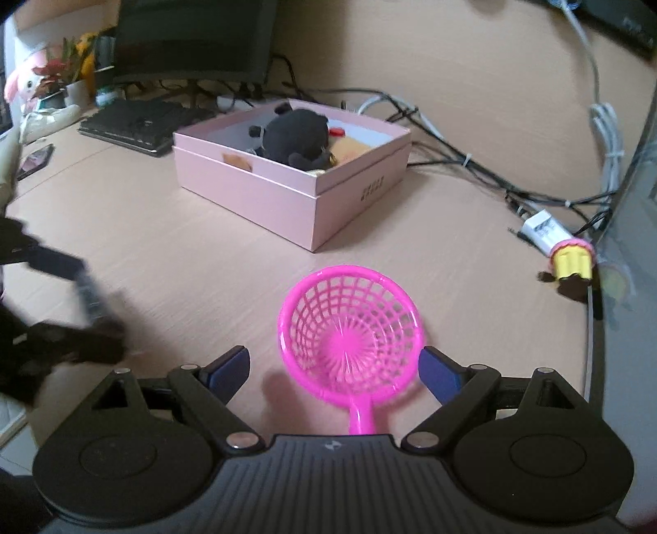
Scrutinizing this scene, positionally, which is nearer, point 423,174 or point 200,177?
point 200,177

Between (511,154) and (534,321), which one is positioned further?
(511,154)

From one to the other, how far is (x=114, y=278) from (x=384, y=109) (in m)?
0.450

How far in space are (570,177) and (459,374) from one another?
40.6 cm

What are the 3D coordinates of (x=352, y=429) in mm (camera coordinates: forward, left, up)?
(141, -9, -75)

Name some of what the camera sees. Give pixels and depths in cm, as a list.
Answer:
- monitor (192, 37): 41.3 cm
- pink toy strainer (349, 328): 19.7 cm
- white adapter (541, 229): 30.8 cm
- yellow cupcake toy (573, 258): 24.0 cm

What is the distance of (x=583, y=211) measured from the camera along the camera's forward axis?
0.309 metres

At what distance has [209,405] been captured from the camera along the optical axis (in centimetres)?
6.8

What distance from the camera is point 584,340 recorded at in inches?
8.55

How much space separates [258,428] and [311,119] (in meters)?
0.332

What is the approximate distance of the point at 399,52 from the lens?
0.374 metres

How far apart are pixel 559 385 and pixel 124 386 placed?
0.414ft

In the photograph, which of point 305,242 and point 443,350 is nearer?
point 443,350

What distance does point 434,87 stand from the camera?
1.239 ft

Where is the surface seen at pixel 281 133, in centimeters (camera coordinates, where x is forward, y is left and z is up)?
(32.5, 6.2, 17.1)

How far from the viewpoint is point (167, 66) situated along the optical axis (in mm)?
493

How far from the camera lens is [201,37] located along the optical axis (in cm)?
40.7

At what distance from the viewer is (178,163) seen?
29.8cm
